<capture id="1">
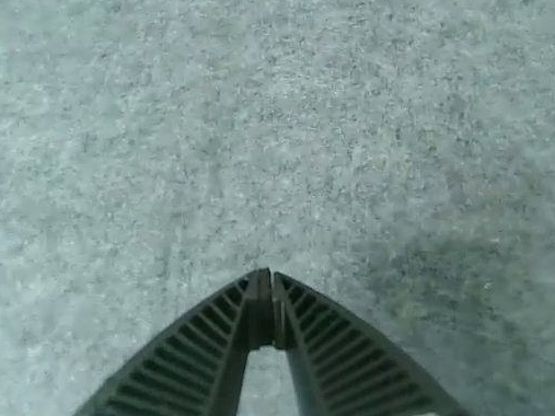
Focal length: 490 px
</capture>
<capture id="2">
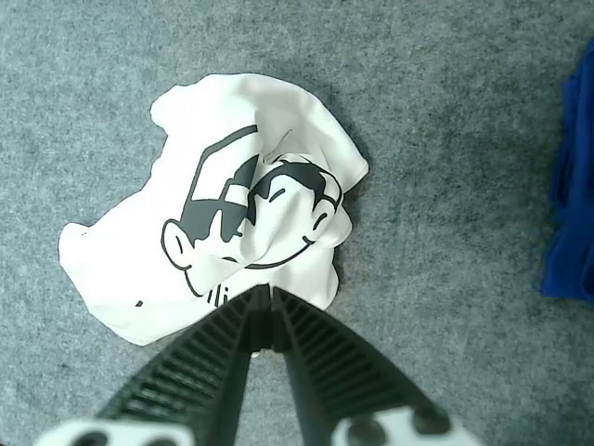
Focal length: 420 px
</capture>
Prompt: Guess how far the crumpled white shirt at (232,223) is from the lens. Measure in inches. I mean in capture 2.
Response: 7.6

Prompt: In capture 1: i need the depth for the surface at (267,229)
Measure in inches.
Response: 9.7

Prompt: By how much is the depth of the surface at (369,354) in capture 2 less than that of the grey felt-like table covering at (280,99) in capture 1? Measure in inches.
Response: 7.0

